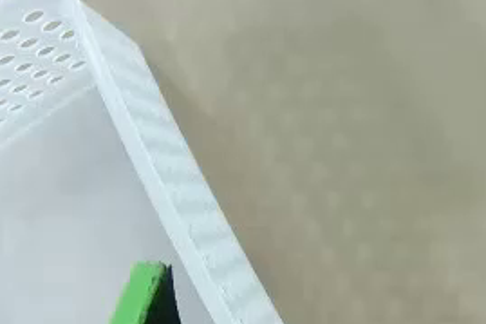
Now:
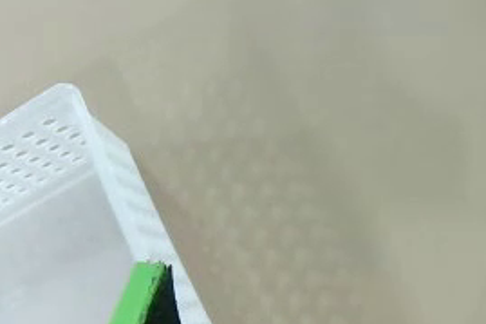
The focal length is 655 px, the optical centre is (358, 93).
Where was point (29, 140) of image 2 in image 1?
[13, 42]
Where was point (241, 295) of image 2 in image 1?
[281, 221]
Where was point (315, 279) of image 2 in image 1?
[372, 198]
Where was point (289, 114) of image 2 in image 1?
out of view
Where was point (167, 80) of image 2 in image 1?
out of view
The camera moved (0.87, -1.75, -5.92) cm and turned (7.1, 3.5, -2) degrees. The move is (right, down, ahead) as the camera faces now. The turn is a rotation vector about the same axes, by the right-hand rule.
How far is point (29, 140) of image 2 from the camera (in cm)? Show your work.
Match in image 1: (13, 42)
Lens distortion: too large to triangulate
Depth: about 26.5 cm
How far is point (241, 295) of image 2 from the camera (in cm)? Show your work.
Match in image 1: (281, 221)
Lens distortion: too large to triangulate
Depth: about 30.0 cm
